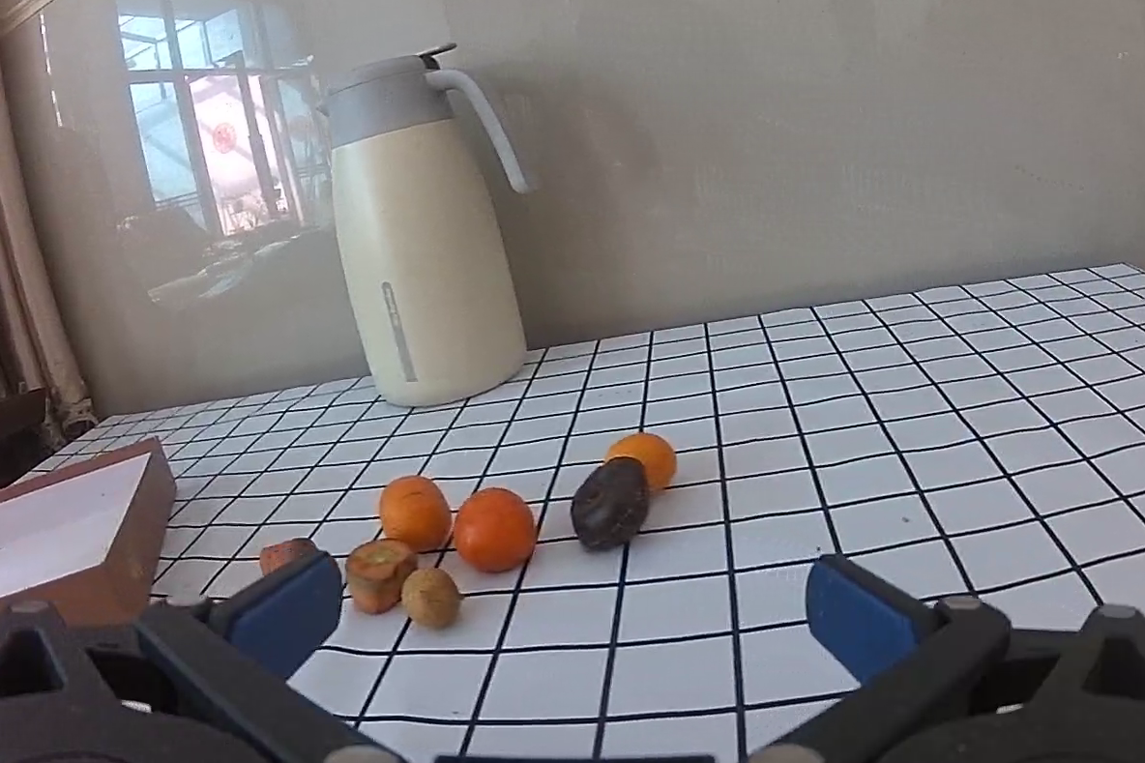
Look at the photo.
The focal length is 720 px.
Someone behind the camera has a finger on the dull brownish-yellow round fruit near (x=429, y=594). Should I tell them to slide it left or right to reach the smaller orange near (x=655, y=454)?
right

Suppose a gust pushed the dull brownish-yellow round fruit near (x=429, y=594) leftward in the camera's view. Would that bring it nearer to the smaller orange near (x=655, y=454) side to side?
no

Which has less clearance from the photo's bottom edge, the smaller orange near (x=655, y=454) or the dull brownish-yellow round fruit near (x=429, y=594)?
the dull brownish-yellow round fruit

